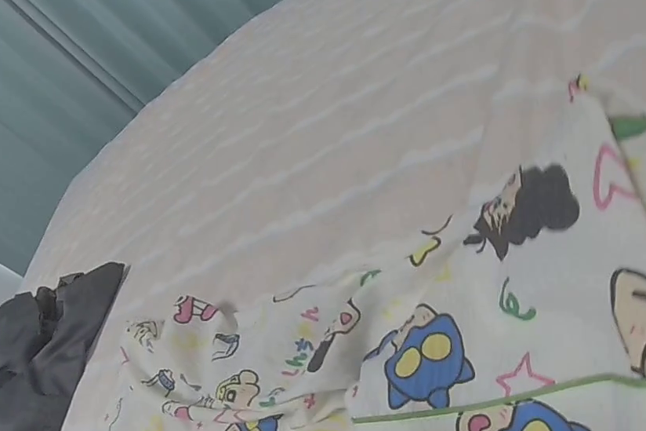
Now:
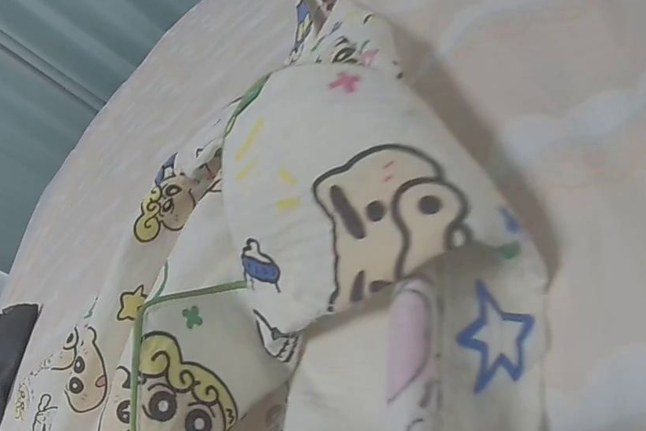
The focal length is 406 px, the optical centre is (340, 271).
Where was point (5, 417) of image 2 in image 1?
[87, 372]
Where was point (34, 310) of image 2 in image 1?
[120, 269]
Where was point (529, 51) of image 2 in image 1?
out of view
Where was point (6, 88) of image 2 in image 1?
[40, 76]
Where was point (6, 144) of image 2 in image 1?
[29, 134]
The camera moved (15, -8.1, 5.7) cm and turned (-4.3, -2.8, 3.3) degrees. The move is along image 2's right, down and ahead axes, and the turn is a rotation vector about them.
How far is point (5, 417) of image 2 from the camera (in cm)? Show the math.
Same point in image 1: (87, 372)
Lens distortion: too large to triangulate
Estimated depth ≈ 42.3 cm
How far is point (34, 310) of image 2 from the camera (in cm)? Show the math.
Same point in image 1: (120, 269)
Lens distortion: too large to triangulate
Estimated depth ≈ 49.8 cm
